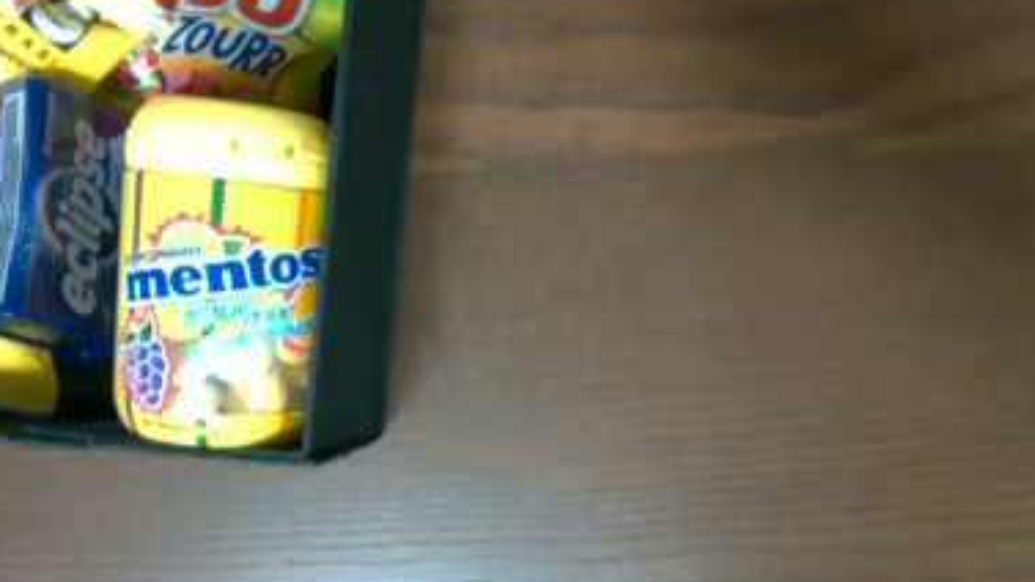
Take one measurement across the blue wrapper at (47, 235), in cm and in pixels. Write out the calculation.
Real size ≈ 7.7 cm
Opposite edges: (37, 345), (62, 85)
Apparent size = √((62 - 37)² + (345 - 85)²) = 261 px
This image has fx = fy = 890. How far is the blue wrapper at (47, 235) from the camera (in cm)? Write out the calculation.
Distance from the camera = focal length × real size / apparent size = 890 × 7.7 / 261 = 26.3 cm
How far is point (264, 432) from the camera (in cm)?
24.6
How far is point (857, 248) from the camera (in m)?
0.332
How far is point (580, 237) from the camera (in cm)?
32.7
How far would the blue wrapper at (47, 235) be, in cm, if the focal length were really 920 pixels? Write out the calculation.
Distance from the camera = focal length × real size / apparent size = 920 × 7.7 / 261 = 27.1 cm
